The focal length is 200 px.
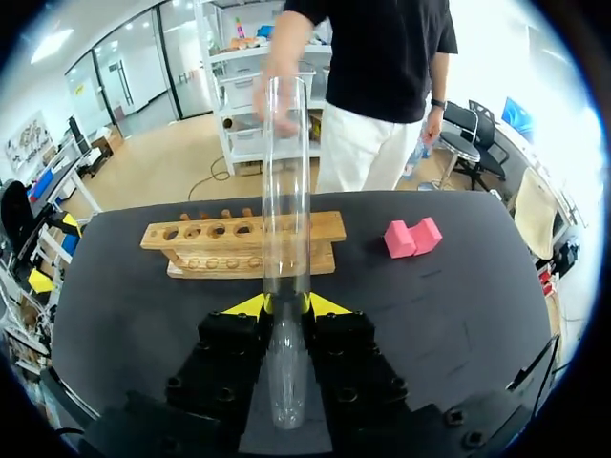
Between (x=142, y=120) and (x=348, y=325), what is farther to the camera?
(x=142, y=120)

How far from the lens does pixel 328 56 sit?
1.249 meters

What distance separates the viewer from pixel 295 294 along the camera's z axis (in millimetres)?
91

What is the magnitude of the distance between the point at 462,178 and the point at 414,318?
223.6 cm

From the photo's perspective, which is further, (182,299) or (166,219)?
(166,219)

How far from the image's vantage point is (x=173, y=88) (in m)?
2.262

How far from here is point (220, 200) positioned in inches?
14.01

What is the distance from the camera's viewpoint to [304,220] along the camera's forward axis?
0.313ft

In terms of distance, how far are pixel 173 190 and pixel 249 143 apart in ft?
2.688

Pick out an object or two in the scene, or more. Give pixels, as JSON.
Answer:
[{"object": "clear glass test tube", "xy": [287, 191]}]

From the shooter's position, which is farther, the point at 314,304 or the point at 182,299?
the point at 182,299

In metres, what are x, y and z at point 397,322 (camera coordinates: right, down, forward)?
(0.135, 0.131, 0.212)

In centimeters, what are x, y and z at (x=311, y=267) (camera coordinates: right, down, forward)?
(2.4, 5.9, 25.5)

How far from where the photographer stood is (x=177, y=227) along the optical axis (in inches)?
8.42

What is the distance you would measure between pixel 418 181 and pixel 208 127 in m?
2.591

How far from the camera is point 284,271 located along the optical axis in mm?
91

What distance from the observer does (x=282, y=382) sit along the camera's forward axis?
0.078 meters

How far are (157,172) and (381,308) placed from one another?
7.634 ft
